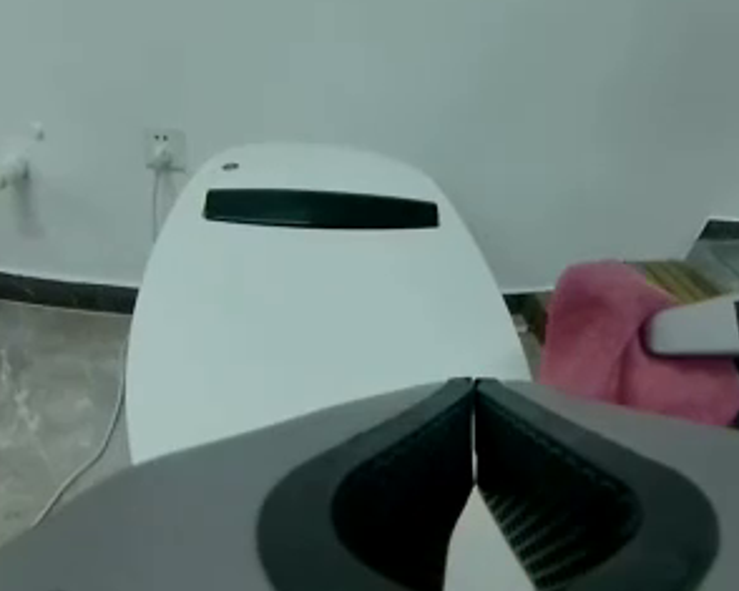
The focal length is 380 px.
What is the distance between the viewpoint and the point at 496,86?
649 mm

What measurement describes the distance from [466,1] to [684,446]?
742 mm

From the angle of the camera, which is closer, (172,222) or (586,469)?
(586,469)

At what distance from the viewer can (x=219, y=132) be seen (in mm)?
678

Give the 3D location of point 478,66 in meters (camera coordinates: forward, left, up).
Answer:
(0.620, -0.198, 0.441)

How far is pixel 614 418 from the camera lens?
7.9 centimetres

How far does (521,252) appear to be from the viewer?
954 mm

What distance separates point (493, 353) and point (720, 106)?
107.2 cm

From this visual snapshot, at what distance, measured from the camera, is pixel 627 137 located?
0.742 meters

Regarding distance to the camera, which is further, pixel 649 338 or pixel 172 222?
pixel 172 222

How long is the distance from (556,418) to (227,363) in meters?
0.311

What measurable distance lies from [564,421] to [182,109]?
0.779m

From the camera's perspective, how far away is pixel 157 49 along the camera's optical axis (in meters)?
0.566

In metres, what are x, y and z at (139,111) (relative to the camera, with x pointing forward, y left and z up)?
(0.637, 0.450, 0.315)

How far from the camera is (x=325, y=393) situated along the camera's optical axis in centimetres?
34.3

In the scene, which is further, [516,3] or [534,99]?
[534,99]

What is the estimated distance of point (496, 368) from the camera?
378mm

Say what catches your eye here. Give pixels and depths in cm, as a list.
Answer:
- lid (320, 313): 38.9 cm
- cloth (629, 340): 18.1 cm
